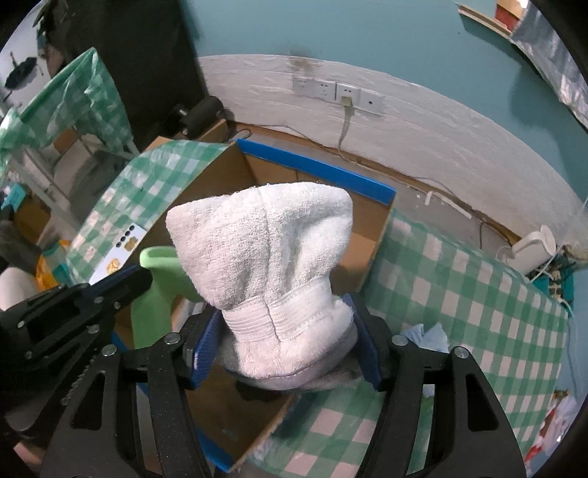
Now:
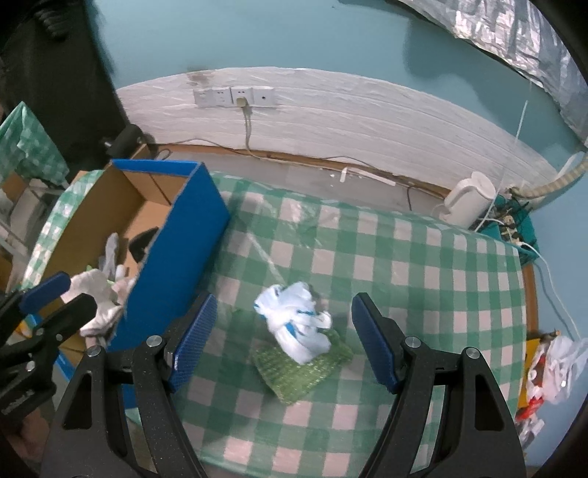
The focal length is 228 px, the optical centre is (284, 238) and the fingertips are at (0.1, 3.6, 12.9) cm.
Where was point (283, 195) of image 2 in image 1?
[426, 230]
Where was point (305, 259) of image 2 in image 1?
[438, 298]
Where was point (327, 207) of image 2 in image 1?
[460, 251]
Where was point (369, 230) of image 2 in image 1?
[484, 279]
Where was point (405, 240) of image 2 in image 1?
[505, 293]
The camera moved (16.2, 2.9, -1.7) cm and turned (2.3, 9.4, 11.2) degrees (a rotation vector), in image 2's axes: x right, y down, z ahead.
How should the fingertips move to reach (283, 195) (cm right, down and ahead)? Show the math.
In image 1: (426, 230)
Lens distortion: too large to triangulate
Depth ≈ 34.6 cm
Right of the camera = (x − centre x) × depth ÷ focal length = (283 − 284) × 34.6 ÷ 228 = -0.2 cm
Down from the camera = (y − centre y) × depth ÷ focal length = (195 − 238) × 34.6 ÷ 228 = -6.5 cm
Offset = (right, down, depth) − fingertips = (-0.2, -6.5, 34.6) − (0.1, 3.6, 12.9) = (-0.3, -10.1, 21.7) cm
Between the fingers? no
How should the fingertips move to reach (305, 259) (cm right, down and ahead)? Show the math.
In image 1: (438, 298)
Lens distortion: too large to triangulate
Depth ≈ 31.5 cm
Right of the camera = (x − centre x) × depth ÷ focal length = (305 − 284) × 31.5 ÷ 228 = 2.9 cm
Down from the camera = (y − centre y) × depth ÷ focal length = (259 − 238) × 31.5 ÷ 228 = 2.9 cm
Offset = (right, down, depth) − fingertips = (2.9, 2.9, 31.5) − (0.1, 3.6, 12.9) = (2.8, -0.7, 18.6) cm
Between the fingers? no
